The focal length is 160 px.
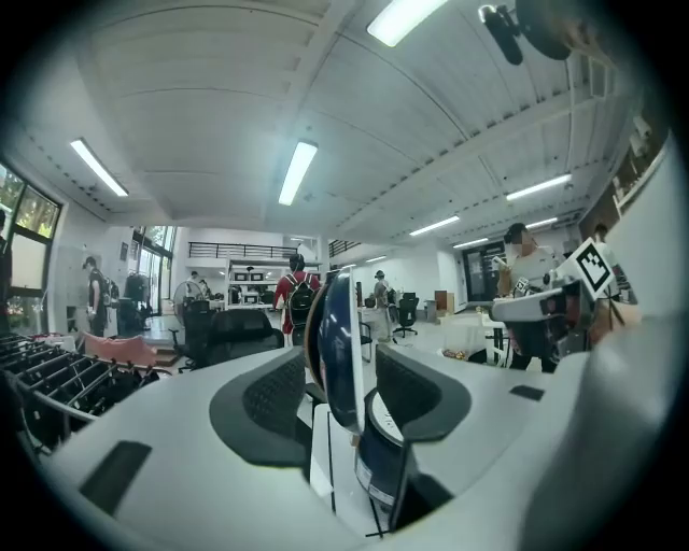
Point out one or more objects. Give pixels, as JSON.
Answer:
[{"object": "lid", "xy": [336, 345]}]

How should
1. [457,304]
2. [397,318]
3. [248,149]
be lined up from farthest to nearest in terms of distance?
[457,304], [397,318], [248,149]

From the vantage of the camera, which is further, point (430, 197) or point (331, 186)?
point (430, 197)

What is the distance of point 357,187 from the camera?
2.525 metres

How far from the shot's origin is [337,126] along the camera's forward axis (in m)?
1.372

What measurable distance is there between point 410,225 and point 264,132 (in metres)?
3.910

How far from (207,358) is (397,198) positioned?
3087 mm

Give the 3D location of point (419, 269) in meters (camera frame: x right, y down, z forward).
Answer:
(2.514, -0.005, 5.018)

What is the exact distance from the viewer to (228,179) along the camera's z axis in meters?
1.884

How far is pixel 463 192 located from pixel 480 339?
2.706m

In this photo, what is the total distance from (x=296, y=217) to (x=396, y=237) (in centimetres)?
309.8

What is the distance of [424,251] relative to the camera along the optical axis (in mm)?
4918

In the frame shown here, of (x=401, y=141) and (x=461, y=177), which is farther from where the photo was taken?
(x=461, y=177)

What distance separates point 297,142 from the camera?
3.996 feet

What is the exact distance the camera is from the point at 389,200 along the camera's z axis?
269.2 cm

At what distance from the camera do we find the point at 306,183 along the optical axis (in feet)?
7.623

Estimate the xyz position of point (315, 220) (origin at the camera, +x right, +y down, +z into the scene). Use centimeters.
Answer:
(-61.4, -115.4, 364.8)

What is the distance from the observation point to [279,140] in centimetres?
131.0
